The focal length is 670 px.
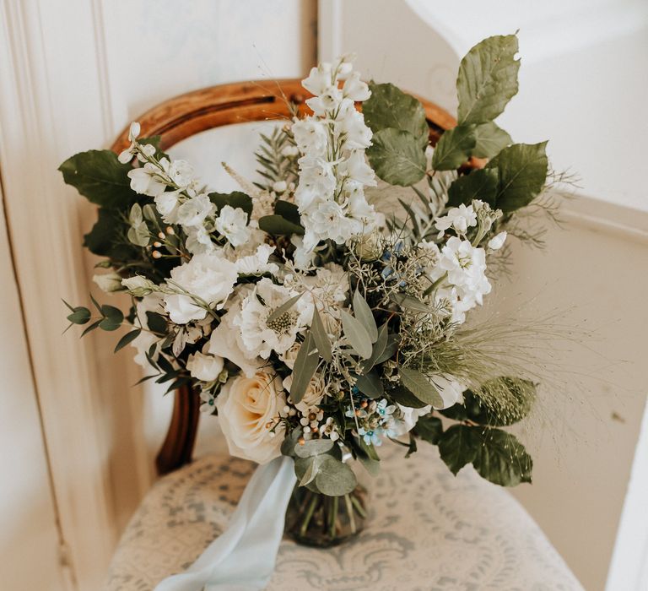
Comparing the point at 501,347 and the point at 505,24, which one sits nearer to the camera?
the point at 501,347

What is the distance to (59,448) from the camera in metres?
0.92

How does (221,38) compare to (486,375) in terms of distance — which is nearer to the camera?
(486,375)

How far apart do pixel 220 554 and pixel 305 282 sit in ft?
1.04

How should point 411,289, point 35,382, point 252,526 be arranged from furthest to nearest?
point 35,382
point 252,526
point 411,289

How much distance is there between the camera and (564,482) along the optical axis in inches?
36.9

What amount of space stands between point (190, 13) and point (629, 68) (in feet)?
2.38

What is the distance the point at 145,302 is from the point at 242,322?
14cm

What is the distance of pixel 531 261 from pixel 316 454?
1.42 ft

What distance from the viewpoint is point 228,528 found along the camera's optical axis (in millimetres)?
748

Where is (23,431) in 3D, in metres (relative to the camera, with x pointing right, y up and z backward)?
(-0.40, -0.18, -0.89)

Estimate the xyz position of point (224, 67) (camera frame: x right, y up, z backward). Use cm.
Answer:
(-13, 31, -91)

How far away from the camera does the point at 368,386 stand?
62cm

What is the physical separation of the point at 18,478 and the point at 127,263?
38cm

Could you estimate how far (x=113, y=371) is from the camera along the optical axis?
36.6 inches

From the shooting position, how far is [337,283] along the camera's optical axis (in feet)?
2.04

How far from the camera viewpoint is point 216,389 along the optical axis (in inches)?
27.5

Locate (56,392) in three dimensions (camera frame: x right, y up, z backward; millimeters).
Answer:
(-355, -129, -890)

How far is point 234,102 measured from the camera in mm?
822

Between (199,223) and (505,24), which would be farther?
(505,24)

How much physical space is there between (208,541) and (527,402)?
1.39 ft

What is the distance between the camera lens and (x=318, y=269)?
2.10 ft

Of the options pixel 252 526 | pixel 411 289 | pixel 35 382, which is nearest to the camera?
pixel 411 289
